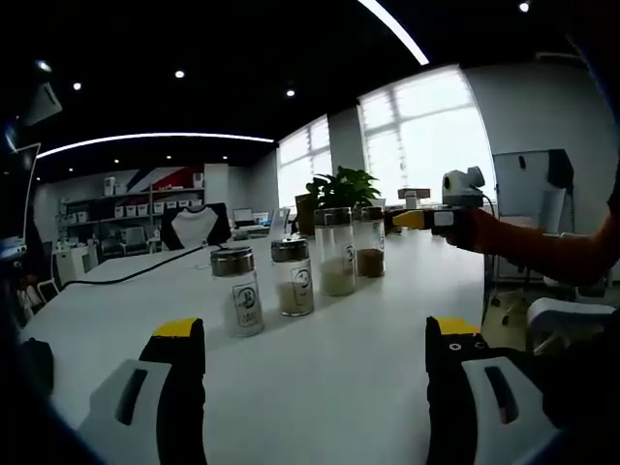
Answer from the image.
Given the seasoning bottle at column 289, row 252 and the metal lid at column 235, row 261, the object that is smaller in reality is the metal lid.
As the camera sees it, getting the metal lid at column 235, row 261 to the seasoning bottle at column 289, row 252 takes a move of 1.8 in to the right, 0.2 in up and 1.8 in forward.
